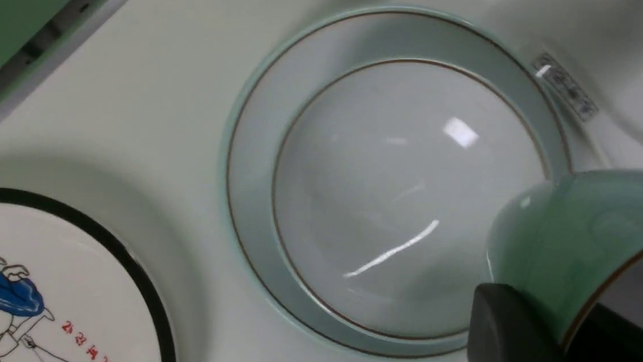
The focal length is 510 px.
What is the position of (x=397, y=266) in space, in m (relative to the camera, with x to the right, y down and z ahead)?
(0.040, 0.044, 0.266)

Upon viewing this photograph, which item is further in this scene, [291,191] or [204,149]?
[204,149]

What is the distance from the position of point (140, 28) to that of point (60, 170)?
90 mm

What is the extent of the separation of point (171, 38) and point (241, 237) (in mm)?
119

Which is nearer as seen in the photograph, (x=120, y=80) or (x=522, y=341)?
(x=522, y=341)

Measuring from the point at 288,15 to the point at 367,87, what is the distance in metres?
0.066

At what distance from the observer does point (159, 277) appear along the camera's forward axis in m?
0.282

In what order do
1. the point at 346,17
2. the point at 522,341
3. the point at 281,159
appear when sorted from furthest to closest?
the point at 346,17, the point at 281,159, the point at 522,341

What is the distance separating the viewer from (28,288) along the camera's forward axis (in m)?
0.275

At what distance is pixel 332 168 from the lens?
0.256 metres

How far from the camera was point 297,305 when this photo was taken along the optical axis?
0.263 m

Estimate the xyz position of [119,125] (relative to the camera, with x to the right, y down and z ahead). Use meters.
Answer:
(-0.112, -0.031, 0.287)

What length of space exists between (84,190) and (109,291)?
2.29 inches

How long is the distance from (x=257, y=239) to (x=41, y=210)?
0.109 m

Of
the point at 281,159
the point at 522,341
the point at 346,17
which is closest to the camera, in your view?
the point at 522,341

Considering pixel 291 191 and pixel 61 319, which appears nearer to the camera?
pixel 291 191

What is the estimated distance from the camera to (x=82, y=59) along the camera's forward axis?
0.290m

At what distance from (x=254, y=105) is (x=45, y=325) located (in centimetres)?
16.2

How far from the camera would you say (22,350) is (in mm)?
274

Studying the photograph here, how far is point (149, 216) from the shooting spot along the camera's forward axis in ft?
0.931

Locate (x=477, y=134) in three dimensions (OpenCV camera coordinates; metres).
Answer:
(0.082, -0.024, 0.272)

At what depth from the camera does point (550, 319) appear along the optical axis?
10.1 cm

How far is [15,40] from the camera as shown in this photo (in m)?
0.288
